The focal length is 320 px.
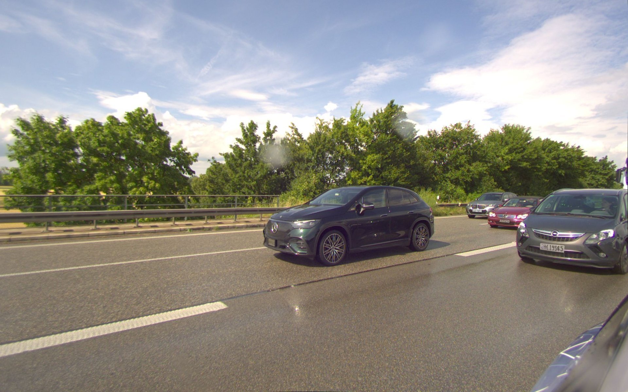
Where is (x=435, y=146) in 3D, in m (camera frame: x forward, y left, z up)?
(35.09, -13.55, 4.72)

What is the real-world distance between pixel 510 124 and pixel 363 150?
24301 mm

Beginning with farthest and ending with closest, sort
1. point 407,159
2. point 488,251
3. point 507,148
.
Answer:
point 507,148
point 407,159
point 488,251

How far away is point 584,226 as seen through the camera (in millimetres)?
6254

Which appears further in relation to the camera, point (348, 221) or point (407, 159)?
point (407, 159)

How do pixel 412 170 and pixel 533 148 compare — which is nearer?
pixel 412 170

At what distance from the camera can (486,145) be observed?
119 ft

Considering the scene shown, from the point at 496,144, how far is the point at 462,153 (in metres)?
3.61

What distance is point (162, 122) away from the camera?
20.6m

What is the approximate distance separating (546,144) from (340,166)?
38.9 meters

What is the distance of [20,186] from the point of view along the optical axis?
15.8 m

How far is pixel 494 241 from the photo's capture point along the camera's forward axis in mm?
9838

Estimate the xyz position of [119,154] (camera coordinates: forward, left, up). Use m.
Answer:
(18.00, 10.52, 2.01)

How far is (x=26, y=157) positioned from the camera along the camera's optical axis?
1678 cm

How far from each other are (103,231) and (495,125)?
4382 centimetres

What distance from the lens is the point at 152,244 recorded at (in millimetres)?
8962

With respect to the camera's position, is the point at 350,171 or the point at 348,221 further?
the point at 350,171

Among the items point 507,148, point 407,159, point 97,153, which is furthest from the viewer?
point 507,148

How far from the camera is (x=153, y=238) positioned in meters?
10.1

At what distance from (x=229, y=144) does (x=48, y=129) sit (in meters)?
10.7

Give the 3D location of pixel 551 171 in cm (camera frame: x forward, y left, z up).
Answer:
(4818, -3592, 291)

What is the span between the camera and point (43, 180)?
55.4 feet

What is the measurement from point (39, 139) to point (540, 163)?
48.2 metres
